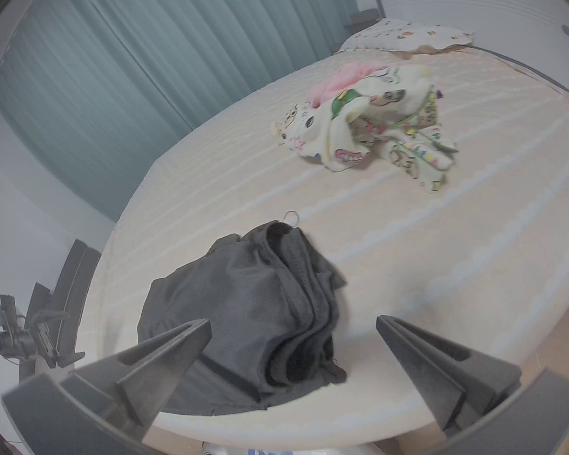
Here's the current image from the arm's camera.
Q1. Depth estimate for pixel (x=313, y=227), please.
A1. Pixel (x=313, y=227) sits about 22.3 cm away.

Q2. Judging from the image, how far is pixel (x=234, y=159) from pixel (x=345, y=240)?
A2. 37.3 cm

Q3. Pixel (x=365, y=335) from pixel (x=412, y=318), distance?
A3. roughly 4.3 cm

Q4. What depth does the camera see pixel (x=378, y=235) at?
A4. 18.1 cm.

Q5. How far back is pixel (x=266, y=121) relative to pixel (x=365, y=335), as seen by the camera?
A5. About 38.4 cm.

